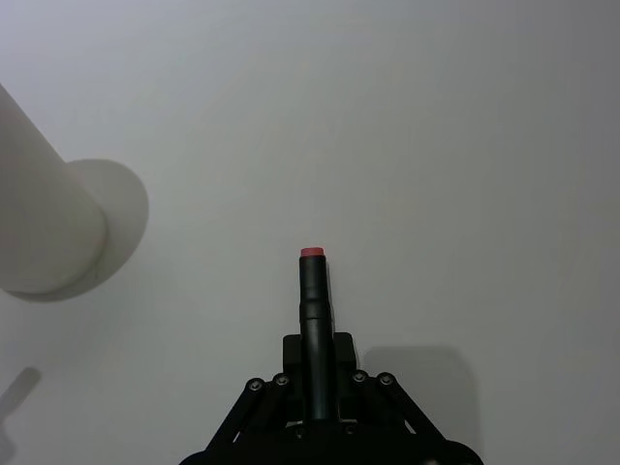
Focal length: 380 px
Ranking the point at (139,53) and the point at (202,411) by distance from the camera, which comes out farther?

The point at (139,53).

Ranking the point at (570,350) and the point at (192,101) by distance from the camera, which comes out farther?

The point at (192,101).

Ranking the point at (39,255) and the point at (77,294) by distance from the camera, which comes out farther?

The point at (77,294).

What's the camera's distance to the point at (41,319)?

Roughly 20 cm.

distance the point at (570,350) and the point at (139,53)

Roughly 34 cm.

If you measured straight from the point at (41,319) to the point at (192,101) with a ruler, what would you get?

Roughly 16 cm.

